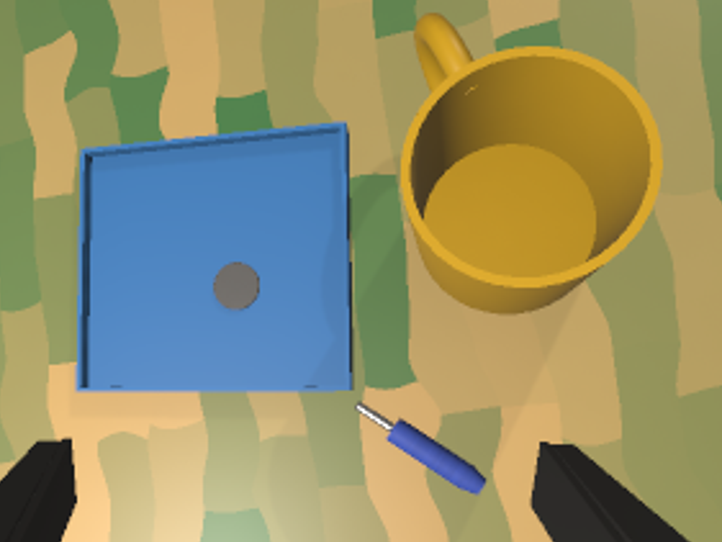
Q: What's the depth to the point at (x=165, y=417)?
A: Somewhere near 12.3 in.
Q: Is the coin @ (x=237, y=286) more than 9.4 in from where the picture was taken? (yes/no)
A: yes
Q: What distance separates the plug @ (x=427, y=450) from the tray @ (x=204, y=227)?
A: Close to 5.5 in.
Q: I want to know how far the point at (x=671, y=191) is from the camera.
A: Roughly 11.8 in from the viewpoint.
